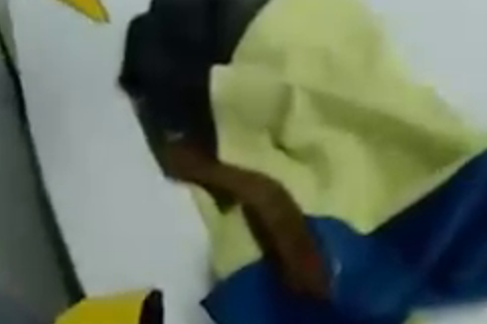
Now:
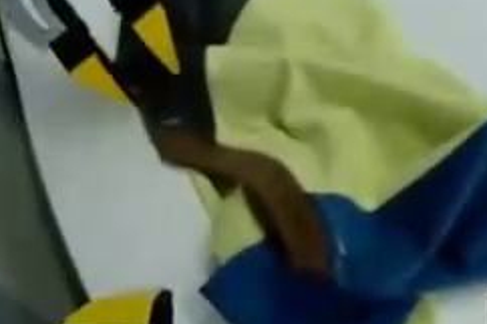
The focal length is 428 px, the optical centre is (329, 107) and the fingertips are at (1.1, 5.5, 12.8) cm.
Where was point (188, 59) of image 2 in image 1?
[193, 77]
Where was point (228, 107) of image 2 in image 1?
[231, 126]
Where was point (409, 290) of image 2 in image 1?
[399, 310]
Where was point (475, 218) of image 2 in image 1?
[465, 243]
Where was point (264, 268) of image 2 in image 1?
[262, 285]
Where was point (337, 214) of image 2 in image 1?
[333, 236]
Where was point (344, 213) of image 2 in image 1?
[340, 235]
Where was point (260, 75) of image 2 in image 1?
[263, 96]
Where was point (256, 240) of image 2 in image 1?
[255, 258]
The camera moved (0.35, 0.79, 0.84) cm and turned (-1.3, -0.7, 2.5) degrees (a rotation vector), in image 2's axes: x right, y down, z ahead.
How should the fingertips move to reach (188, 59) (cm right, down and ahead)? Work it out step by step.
Same point in image 1: (193, 77)
Lens distortion: small
Corrected for the turn = (193, 77) rotated by (1.3, 0.7, -2.5) degrees = (197, 73)
Shift in y = 73 - 59 = 14 px
Pixels from centre = 73 - 107 = -34 px
Depth = (focal length × move down - pixels from centre × move ahead) / shift = (428 × 0.79 - (-34) × 0.84) / 14 = (338.12 - (-28.56)) / 14 = 366.68 / 14 = 26.2 cm
Right of the camera ≈ -9.0 cm
Down from the camera ≈ -3.1 cm
Offset = (right, down, depth) - fingertips = (-9.0, -3.1, 26.2) - (1.1, 5.5, 12.8) = (-10.1, -8.6, 13.4) cm
If I closed now, would that point be between the fingertips? no
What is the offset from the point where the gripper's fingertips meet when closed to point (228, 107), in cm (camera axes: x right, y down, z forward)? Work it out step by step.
Same point in image 1: (231, 126)
Lens distortion: small
Corrected for the turn = (231, 126) rotated by (1.3, 0.7, -2.5) degrees = (237, 120)
Shift in y = 120 - 107 = 13 px
Pixels from centre = 120 - 107 = 13 px
Depth = (focal length × move down - pixels from centre × move ahead) / shift = (428 × 0.79 - 13 × 0.84) / 13 = (338.12 - 10.92) / 13 = 327.2 / 13 = 25.2 cm
Right of the camera ≈ -6.1 cm
Down from the camera ≈ 0.0 cm
Offset = (right, down, depth) - fingertips = (-6.1, 0.0, 25.2) - (1.1, 5.5, 12.8) = (-7.2, -5.5, 12.4) cm
If I closed now, would that point be between the fingertips? no
